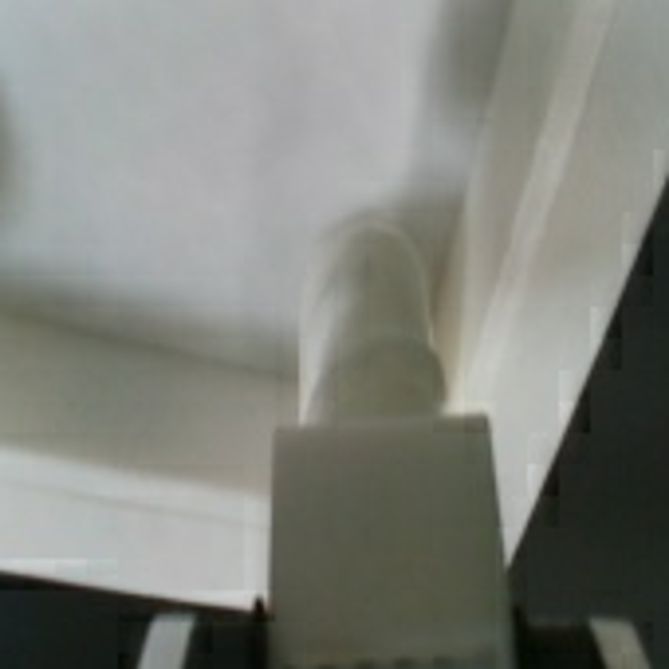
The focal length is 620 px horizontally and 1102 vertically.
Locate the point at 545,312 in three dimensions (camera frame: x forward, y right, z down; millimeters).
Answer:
(132, 45, -3)

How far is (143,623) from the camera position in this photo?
0.216 m

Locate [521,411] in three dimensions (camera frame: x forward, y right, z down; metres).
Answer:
(0.144, 0.044, 0.010)

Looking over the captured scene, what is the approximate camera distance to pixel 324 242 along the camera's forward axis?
0.509ft

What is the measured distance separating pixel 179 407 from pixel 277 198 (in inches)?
1.56

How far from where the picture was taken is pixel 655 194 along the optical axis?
0.121 metres

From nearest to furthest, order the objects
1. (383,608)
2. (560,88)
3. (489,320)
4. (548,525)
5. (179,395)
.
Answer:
(383,608) → (560,88) → (489,320) → (179,395) → (548,525)

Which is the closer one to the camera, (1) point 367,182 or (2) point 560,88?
(2) point 560,88

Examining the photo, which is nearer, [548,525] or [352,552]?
[352,552]

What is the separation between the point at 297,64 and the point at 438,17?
0.031 meters

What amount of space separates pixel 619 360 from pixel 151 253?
13.1 centimetres

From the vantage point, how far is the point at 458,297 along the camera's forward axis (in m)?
0.150

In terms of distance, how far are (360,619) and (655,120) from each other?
8.0cm

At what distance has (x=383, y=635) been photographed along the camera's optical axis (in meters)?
0.077

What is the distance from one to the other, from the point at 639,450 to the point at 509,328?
0.086 m

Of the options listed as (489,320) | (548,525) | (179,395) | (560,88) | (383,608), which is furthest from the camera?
(548,525)

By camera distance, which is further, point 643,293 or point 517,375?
point 643,293

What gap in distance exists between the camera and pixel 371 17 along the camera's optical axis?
0.133 meters

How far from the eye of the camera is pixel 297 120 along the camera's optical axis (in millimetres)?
142

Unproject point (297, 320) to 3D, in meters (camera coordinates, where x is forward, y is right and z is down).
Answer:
(0.164, -0.010, -0.002)

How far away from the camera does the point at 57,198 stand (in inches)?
5.79

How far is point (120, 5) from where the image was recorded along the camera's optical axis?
0.130 m
